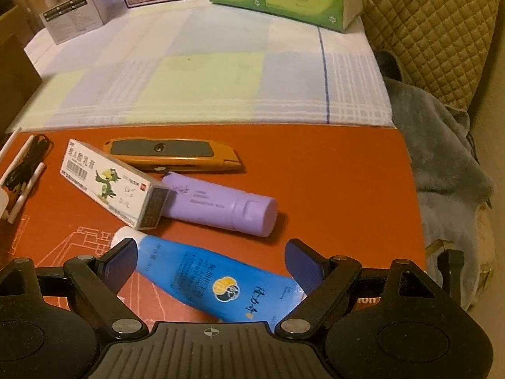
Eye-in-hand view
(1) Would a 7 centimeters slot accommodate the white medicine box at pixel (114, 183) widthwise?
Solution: Yes
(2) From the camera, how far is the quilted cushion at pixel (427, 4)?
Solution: ~39.4 centimeters
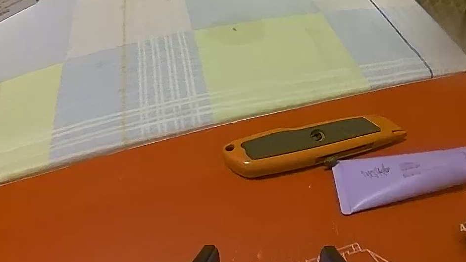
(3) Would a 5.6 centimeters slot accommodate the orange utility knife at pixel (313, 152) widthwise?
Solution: Yes
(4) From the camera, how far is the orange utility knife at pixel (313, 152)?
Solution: ~27.1 centimeters
